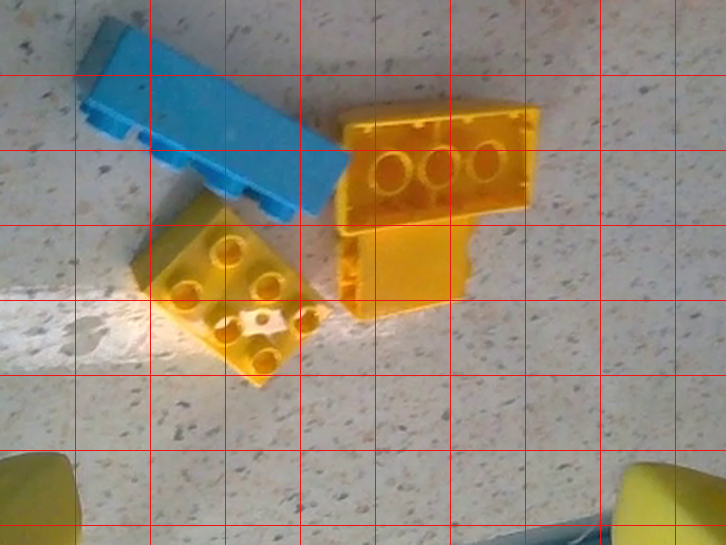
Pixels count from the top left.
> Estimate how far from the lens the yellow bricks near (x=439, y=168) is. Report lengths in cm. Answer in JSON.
{"estimate_cm": 21.4}
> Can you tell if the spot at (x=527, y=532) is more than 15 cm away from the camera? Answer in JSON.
{"estimate": true}
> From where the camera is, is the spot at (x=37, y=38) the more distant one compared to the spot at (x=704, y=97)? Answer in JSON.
{"estimate": false}
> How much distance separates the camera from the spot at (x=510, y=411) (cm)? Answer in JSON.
{"estimate_cm": 29.4}
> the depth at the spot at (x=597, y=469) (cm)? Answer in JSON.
{"estimate_cm": 33.3}
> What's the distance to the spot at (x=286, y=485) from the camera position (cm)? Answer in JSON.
{"estimate_cm": 25.8}
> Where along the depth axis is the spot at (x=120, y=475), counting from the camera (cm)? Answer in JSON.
{"estimate_cm": 22.8}
